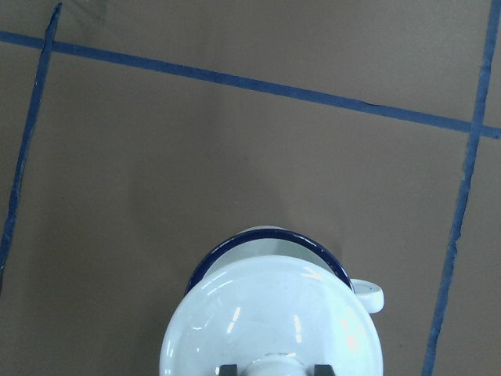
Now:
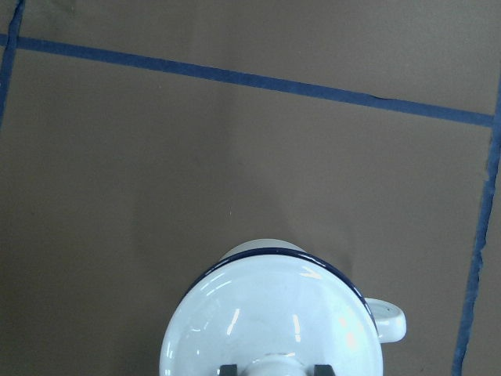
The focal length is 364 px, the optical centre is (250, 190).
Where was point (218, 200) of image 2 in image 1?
[225, 190]
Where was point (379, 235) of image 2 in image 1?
[366, 225]
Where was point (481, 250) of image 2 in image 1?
[456, 241]
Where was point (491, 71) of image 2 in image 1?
[471, 83]
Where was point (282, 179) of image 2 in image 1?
[283, 174]
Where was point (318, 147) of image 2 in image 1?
[315, 146]
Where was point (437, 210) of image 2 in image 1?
[418, 204]
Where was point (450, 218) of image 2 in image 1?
[429, 212]
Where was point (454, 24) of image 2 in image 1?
[439, 41]
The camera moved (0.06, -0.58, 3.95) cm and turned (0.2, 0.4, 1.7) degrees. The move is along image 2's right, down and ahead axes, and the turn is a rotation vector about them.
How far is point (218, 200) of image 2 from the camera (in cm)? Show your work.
Same point in image 1: (225, 190)
Lens distortion: small
Corrected for the turn = (225, 190) rotated by (-0.2, -0.4, -1.7) degrees = (222, 192)
Shift in y = 192 − 200 = -8 px, too small to triangulate
Depth by eye ≈ 28.9 cm
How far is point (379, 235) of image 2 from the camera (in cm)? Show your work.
Same point in image 1: (366, 225)
Lens distortion: small
Corrected for the turn = (366, 225) rotated by (-0.2, -0.4, -1.7) degrees = (364, 223)
Shift in x = 364 − 379 = -15 px
Pixels from centre = 364 − 250 = 114 px
Depth = (focal length × move right − pixels from centre × move ahead) / shift = (364 × 0.06 − 114 × 3.95) / (-15) = (21.84 − 450.3) / (-15) = -428.46 / (-15) = 28.6 cm
